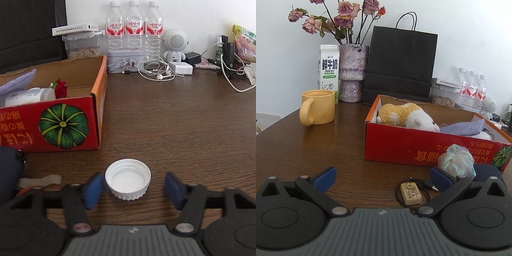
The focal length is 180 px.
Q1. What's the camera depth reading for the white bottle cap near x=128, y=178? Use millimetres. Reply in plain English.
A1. The camera is separated from the white bottle cap near x=128, y=178 by 155 millimetres.

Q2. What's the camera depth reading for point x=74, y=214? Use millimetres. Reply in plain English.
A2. The camera is separated from point x=74, y=214 by 63 millimetres.

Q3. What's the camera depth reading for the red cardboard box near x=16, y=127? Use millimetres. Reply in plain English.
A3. The camera is separated from the red cardboard box near x=16, y=127 by 179 millimetres.

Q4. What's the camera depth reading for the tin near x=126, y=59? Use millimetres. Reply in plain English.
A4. The camera is separated from the tin near x=126, y=59 by 474 millimetres.

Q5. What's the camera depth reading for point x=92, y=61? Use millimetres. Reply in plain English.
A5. The camera is separated from point x=92, y=61 by 360 millimetres.

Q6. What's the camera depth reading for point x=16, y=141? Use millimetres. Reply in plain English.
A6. The camera is separated from point x=16, y=141 by 191 millimetres.

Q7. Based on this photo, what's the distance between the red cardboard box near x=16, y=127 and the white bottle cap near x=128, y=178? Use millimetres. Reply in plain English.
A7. The direct distance between the red cardboard box near x=16, y=127 and the white bottle cap near x=128, y=178 works out to 143 millimetres.

